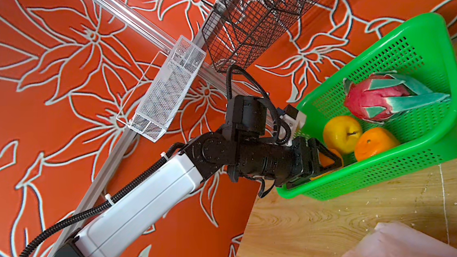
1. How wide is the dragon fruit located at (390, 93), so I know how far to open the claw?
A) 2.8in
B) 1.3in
A
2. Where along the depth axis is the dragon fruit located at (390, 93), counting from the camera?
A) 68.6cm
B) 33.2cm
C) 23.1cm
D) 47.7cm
D
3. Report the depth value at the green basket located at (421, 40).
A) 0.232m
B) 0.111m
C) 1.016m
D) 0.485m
D
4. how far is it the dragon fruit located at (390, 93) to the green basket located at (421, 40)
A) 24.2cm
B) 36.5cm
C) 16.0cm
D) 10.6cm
D
